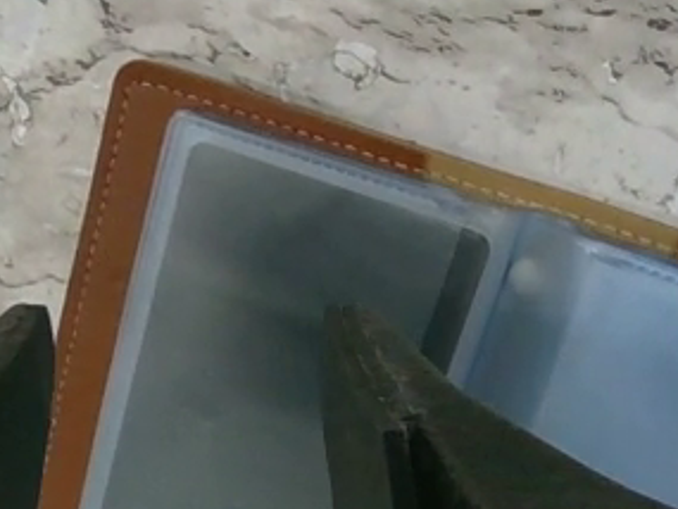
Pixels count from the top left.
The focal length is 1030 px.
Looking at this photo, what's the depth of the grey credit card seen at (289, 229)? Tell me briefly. The camera sees the grey credit card seen at (289, 229) at a depth of 18.6 cm.
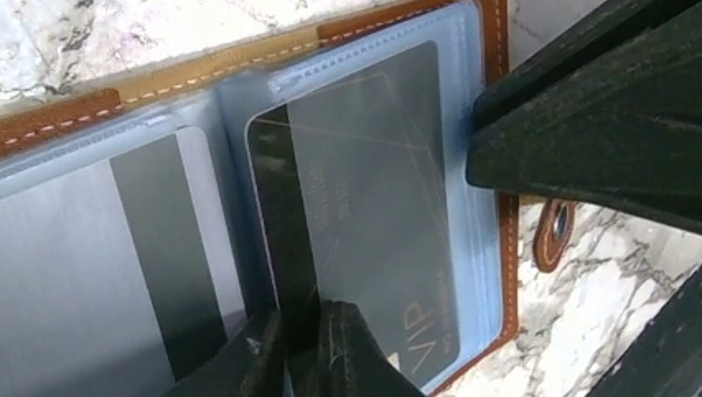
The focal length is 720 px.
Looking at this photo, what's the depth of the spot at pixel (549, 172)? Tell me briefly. The camera sees the spot at pixel (549, 172) at a depth of 15.5 cm.
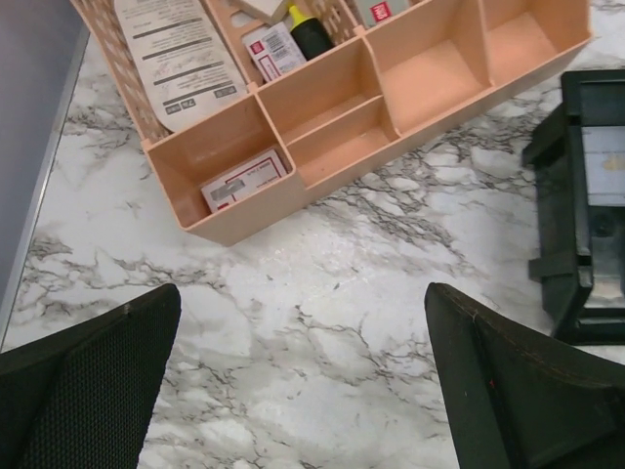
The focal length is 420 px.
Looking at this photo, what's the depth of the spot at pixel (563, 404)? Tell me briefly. The camera sees the spot at pixel (563, 404) at a depth of 6.6 cm.
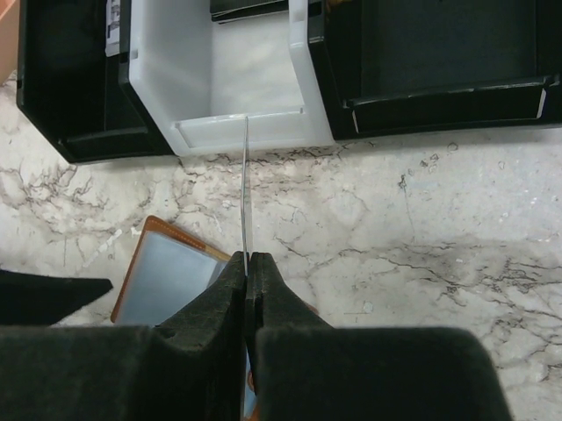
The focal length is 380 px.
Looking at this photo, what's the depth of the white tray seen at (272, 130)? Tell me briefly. The camera sees the white tray seen at (272, 130) at a depth of 24.3 cm.
